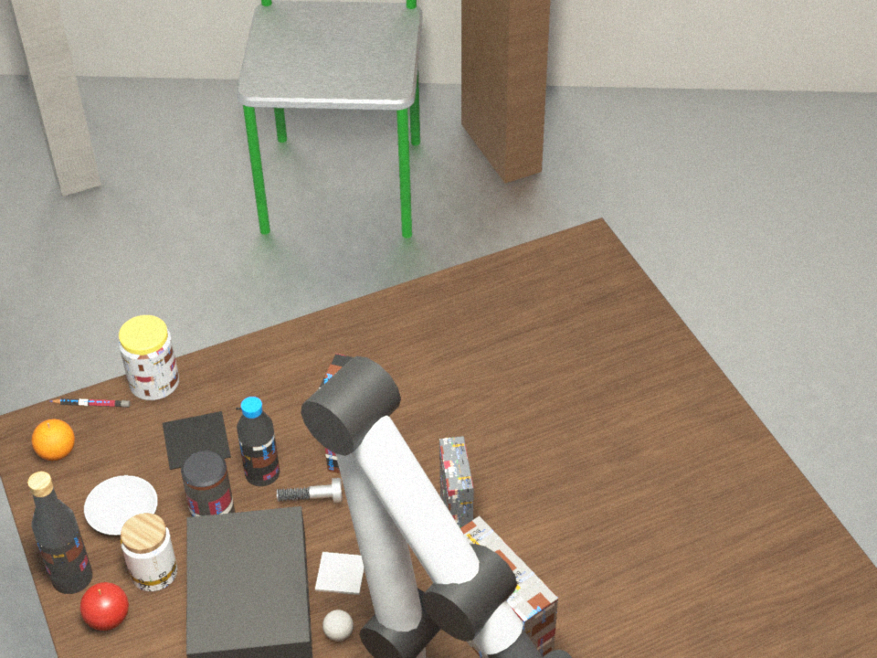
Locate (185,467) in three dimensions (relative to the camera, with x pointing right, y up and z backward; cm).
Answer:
(-36.6, -20.1, -216.4)

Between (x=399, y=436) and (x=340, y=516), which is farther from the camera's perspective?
(x=340, y=516)

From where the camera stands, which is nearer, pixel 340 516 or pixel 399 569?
pixel 399 569

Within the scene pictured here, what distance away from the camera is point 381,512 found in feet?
5.643

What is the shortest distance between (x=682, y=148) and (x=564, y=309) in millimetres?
1791

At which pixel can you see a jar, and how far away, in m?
[148, 552], 2.094 m

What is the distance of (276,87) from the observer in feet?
12.044

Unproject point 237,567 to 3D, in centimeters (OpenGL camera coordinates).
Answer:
(-28.4, -33.7, -210.8)

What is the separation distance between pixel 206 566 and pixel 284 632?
0.527 ft

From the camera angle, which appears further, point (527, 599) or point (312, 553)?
point (312, 553)

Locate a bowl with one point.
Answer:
[119,503]

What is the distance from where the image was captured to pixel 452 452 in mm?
2102

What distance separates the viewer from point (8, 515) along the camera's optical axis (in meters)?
3.362

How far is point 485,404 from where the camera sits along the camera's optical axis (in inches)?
94.40

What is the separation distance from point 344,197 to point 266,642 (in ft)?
7.209

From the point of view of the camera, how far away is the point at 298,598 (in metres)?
2.073

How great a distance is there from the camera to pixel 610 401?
2398mm

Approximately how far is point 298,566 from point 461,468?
0.271 m

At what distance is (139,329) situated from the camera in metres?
2.351
